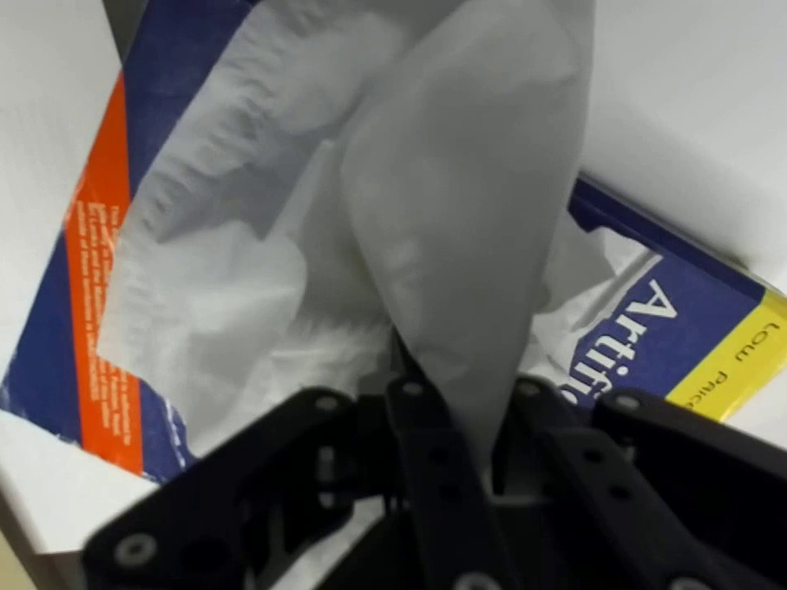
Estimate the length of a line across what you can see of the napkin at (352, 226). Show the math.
Physical size ≈ 12.3 cm
Endpoints: (126, 220), (555, 233)
Apparent size = √((555 - 126)² + (233 - 220)²) = 429 px
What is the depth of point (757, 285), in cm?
20.1
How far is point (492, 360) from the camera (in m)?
0.133
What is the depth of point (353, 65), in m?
0.173
